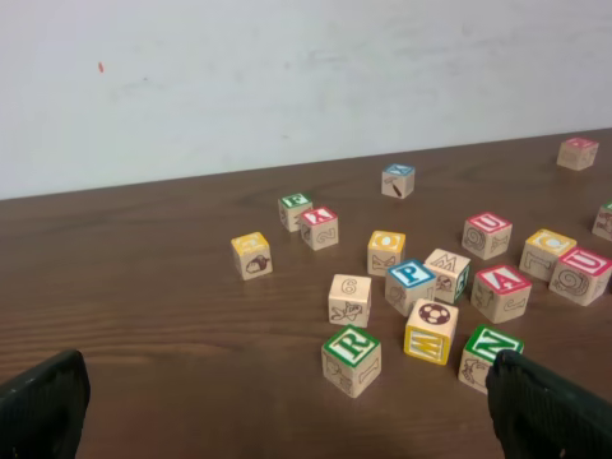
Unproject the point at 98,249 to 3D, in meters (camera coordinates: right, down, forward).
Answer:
(-0.234, 0.022, 0.455)

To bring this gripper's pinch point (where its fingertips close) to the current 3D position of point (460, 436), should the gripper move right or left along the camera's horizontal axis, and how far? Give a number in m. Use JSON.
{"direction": "right", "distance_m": 0.099}

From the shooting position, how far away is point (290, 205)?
0.448m

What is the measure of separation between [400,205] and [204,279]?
242 millimetres

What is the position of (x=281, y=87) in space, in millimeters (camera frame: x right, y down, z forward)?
(-34, -194, 565)

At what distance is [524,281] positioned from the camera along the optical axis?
322 mm

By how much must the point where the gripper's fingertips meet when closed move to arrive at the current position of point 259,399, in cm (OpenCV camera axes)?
(-2.6, 8.2, 18.5)

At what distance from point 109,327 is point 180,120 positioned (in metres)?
0.325

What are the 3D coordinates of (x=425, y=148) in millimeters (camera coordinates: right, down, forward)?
(178, -122, 632)

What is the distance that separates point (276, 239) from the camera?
44.8cm

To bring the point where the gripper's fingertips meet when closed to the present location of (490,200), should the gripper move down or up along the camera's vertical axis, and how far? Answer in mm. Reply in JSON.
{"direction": "up", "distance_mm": 67}

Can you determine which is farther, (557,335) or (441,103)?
(441,103)

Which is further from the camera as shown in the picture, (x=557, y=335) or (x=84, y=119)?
(x=84, y=119)

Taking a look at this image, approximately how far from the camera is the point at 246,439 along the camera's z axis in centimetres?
25.6

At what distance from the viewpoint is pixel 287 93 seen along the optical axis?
57.0 centimetres

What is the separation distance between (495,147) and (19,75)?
66.3 cm

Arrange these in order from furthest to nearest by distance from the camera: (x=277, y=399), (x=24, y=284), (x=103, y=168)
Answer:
(x=103, y=168), (x=24, y=284), (x=277, y=399)

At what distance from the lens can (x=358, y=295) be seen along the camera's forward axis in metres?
0.319

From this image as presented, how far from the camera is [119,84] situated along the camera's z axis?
21.22 inches

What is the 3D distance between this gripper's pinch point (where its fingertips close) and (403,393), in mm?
211

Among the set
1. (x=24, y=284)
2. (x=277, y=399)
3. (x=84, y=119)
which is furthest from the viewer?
(x=84, y=119)

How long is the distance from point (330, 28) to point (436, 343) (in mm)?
422

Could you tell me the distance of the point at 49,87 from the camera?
529mm

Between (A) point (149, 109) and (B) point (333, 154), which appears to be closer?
(A) point (149, 109)

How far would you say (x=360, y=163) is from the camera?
1.976 feet

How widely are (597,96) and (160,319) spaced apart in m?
0.672

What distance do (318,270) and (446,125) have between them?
353 mm
